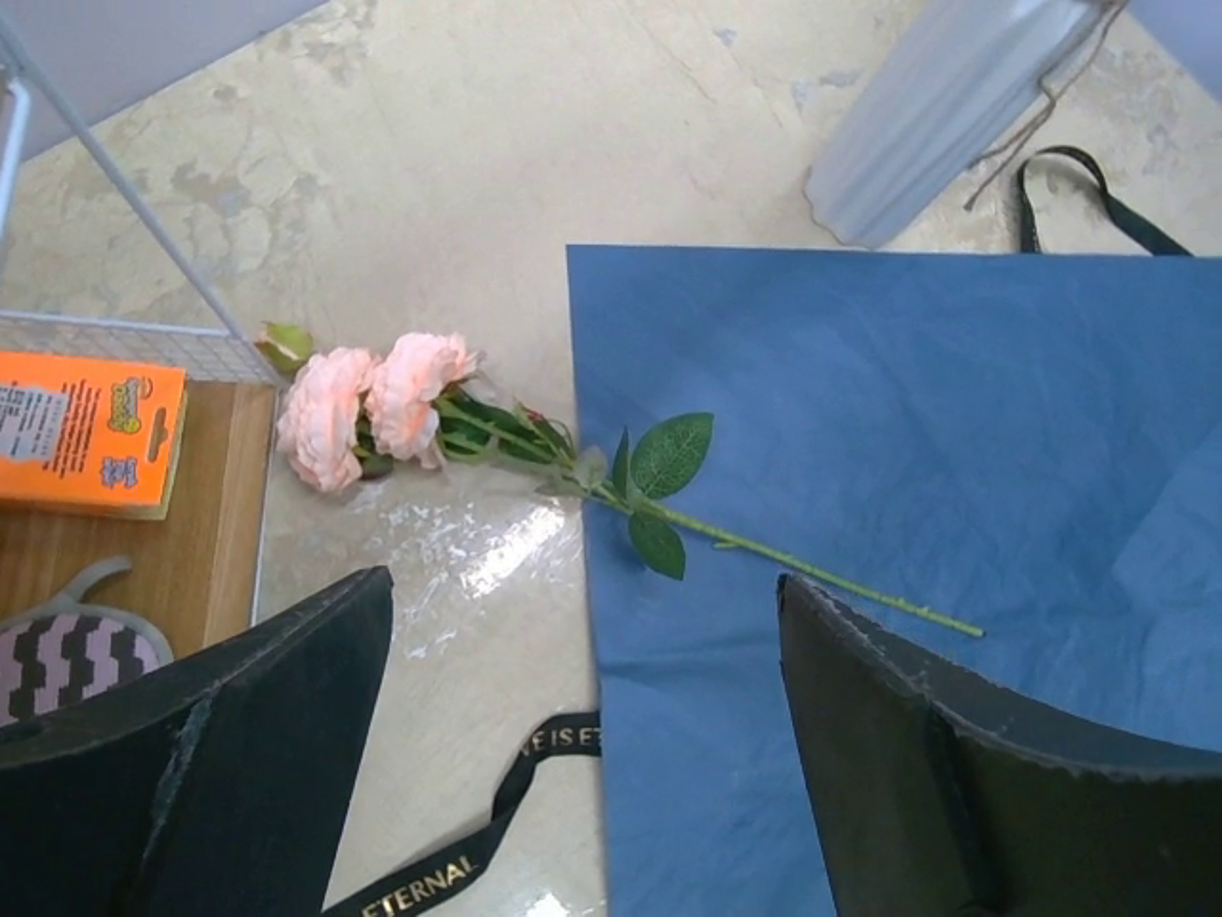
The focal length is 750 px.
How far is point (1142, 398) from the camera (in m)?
0.546
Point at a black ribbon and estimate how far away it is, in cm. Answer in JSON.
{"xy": [413, 889], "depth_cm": 38.0}
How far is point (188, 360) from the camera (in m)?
0.386
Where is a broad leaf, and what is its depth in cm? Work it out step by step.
Position in the image: (669, 457)
Edge pixels: (639, 485), (709, 415)
Size in pixels = √((709 − 639)² + (485 − 415)²) = 99 px
Actual size ≈ 5.0 cm
Depth = focal length × actual size ÷ size in pixels = 750 × 5.0 ÷ 99 = 37.9 cm
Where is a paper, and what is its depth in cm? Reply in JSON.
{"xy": [982, 438], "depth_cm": 51.4}
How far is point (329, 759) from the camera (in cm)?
11.5
